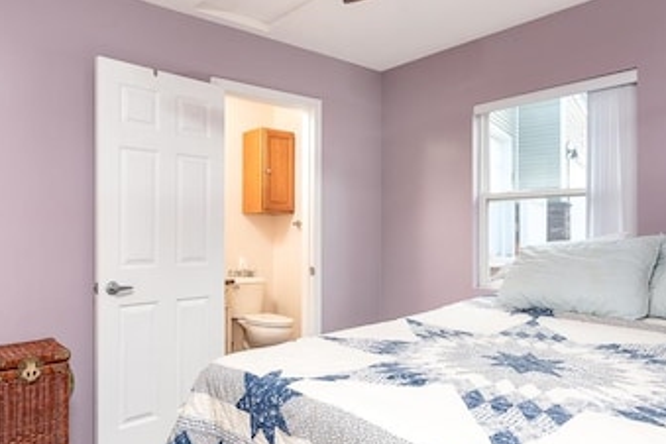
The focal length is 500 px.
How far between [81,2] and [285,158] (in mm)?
2405

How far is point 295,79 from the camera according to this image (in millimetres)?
3536

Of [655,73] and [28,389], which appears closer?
[28,389]

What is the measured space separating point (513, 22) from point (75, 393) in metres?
3.40

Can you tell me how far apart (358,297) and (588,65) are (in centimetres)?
217

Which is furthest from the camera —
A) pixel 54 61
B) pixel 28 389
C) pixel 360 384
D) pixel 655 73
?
pixel 655 73

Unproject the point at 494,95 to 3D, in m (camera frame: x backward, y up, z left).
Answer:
(-3.50, 0.85, -1.04)

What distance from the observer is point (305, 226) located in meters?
3.68

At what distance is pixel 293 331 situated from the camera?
163 inches

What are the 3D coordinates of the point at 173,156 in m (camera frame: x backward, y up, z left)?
(-2.73, 0.37, 0.92)

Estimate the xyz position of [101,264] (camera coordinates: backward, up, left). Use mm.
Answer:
(-2413, -218, 1202)

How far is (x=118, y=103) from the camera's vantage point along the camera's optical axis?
2.49 meters

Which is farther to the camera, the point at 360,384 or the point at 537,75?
the point at 537,75

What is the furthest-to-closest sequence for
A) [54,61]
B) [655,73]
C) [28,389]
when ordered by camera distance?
1. [655,73]
2. [54,61]
3. [28,389]

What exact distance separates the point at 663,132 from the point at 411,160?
5.25ft

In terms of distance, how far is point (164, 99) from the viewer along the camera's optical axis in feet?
8.80

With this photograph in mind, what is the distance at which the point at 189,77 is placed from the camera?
2.93 meters

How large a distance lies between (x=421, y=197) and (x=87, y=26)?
2.58m

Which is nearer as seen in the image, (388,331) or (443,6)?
(388,331)

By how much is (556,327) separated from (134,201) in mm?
2104

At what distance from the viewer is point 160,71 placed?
8.92 ft

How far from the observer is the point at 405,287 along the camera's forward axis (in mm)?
4032

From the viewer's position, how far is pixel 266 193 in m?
4.48
